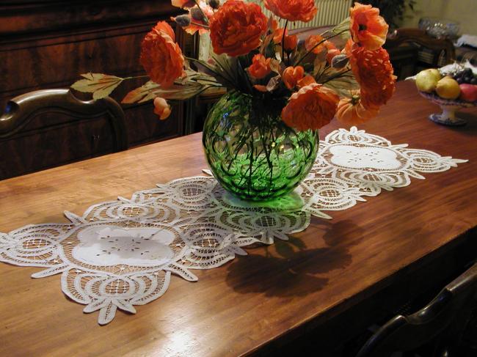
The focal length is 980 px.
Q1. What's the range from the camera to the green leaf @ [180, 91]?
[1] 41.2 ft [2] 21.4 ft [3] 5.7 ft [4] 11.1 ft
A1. 3

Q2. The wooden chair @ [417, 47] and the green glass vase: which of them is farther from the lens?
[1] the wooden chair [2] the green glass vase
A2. 1

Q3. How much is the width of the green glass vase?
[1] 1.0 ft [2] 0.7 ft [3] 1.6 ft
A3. 2

